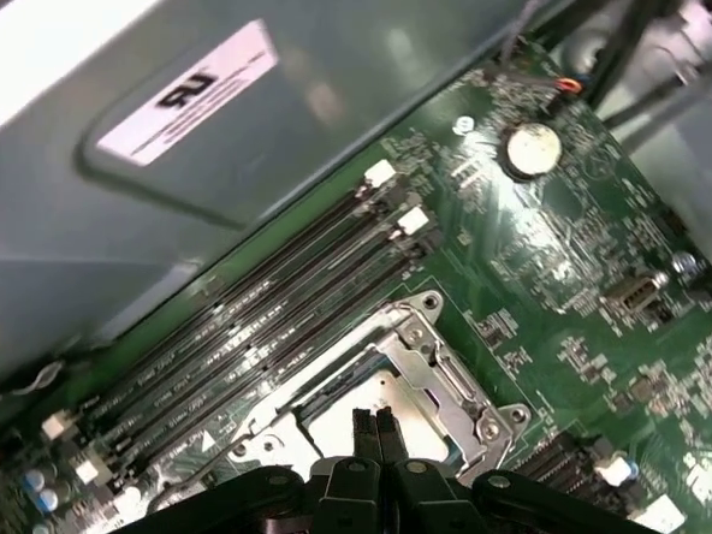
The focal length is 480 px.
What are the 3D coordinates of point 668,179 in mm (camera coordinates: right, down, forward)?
(133, -37, 203)

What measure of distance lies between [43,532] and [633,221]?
0.264 metres

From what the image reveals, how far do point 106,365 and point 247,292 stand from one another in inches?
2.52

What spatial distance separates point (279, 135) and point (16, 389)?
0.420 feet

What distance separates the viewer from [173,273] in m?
0.175

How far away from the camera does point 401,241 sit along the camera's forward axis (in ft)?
0.593

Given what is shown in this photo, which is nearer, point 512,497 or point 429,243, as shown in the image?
point 512,497

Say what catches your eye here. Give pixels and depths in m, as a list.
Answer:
- cpu (381, 396): 0.180 m

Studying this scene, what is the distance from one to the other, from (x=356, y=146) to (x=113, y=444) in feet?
0.482

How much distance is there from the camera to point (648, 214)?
188 millimetres

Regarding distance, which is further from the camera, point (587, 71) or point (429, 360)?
point (587, 71)

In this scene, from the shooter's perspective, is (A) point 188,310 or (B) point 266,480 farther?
(A) point 188,310

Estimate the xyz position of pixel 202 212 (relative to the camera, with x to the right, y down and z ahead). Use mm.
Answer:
(-42, -15, 129)

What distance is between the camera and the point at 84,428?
6.91 inches

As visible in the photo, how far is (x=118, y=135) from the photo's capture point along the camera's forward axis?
71 mm

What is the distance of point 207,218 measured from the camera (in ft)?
0.446

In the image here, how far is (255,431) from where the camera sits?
18.6cm

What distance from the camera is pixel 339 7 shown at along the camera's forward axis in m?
0.083
